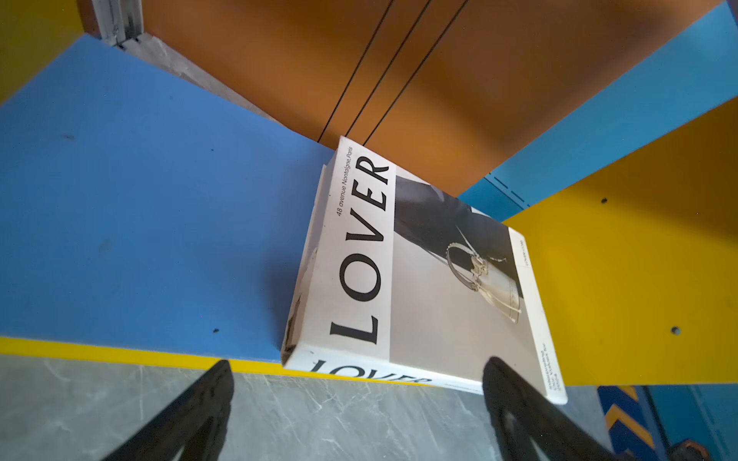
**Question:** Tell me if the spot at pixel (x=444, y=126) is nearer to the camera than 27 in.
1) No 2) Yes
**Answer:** 2

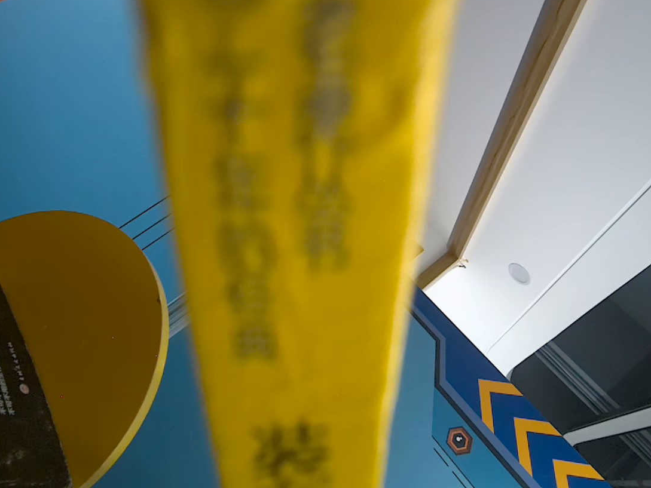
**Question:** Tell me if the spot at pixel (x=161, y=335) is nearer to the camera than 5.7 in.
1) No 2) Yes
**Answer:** 1

